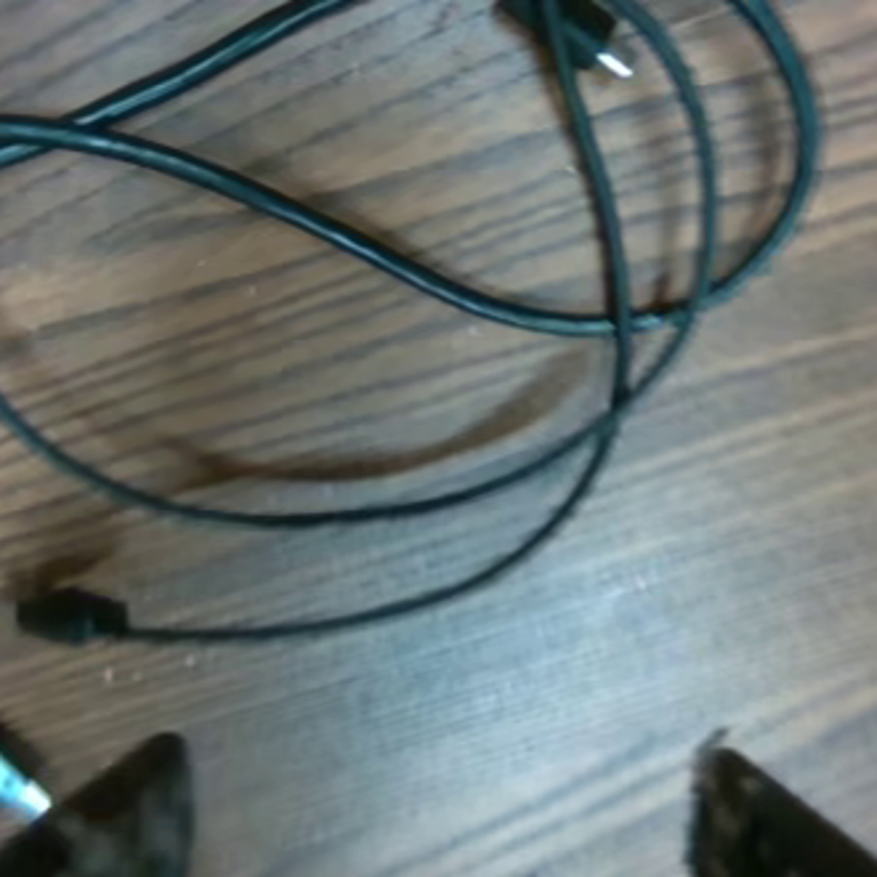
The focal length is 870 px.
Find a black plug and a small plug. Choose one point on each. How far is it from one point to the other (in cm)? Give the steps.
Black plug: at (70, 615), depth ≈ 19.7 cm
Small plug: at (585, 43), depth ≈ 16.3 cm
Difference across the image ≈ 16.0 cm
Depth difference = 19.7 - 16.3 = 3.4 cm
Distance = √(difference across the image² + depth difference²) = √(16.0² + 3.4²) = 16.4 cm
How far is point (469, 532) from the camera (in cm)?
20.3
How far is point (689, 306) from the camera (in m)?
0.185
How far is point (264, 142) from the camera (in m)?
0.168
